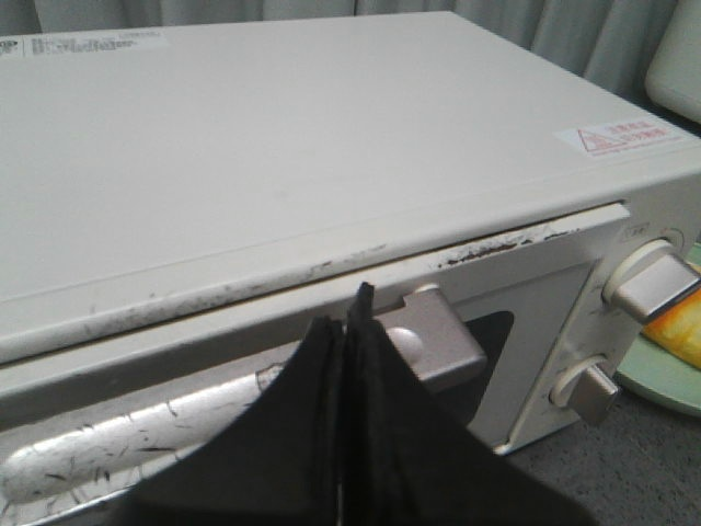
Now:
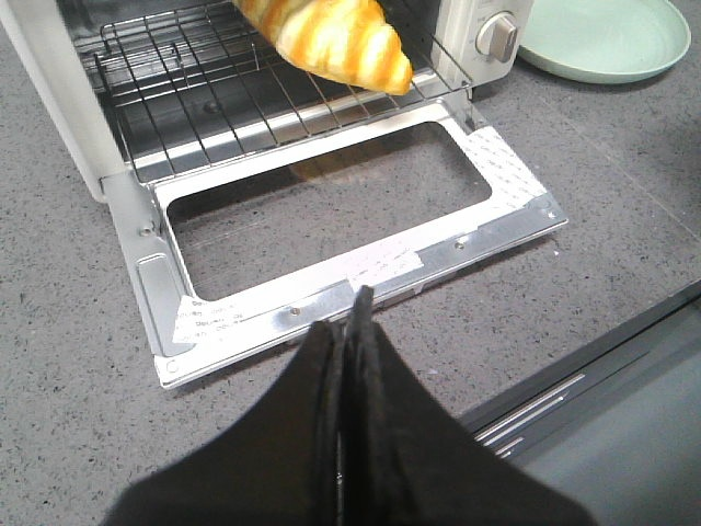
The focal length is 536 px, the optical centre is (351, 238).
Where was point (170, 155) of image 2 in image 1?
out of view
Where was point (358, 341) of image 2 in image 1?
on the gripper
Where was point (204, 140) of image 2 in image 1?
out of view
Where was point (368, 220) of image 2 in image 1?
out of view
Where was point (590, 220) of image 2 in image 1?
out of view
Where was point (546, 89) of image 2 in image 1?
[634, 420]
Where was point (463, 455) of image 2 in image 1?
on the gripper
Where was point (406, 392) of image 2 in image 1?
on the gripper
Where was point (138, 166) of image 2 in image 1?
out of view
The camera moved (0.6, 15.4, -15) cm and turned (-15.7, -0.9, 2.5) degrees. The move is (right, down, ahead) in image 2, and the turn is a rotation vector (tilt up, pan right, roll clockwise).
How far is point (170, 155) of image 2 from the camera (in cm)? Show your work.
Match in image 1: out of view, so can't triangulate
Depth: about 39.0 cm
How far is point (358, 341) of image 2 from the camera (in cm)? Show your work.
Match in image 1: it moves with the camera, so can't triangulate
Depth: about 11.1 cm
